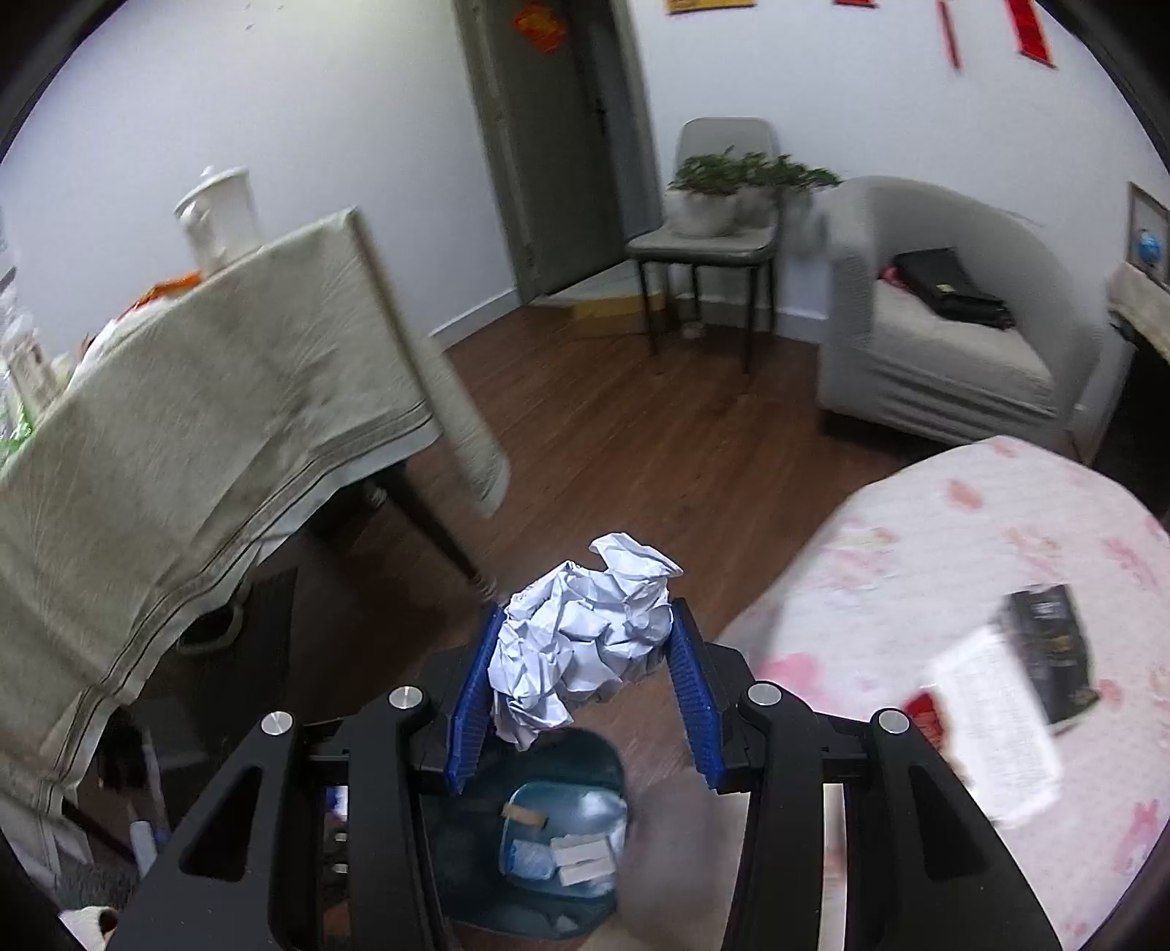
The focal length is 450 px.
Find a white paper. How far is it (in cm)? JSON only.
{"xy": [583, 632], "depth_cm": 10.4}
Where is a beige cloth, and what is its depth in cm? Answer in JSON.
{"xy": [286, 371], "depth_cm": 36.5}
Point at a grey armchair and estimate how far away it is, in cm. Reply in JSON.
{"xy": [896, 364], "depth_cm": 76.5}
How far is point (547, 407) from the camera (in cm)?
136.5
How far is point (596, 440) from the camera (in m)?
1.193
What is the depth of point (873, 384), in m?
0.832
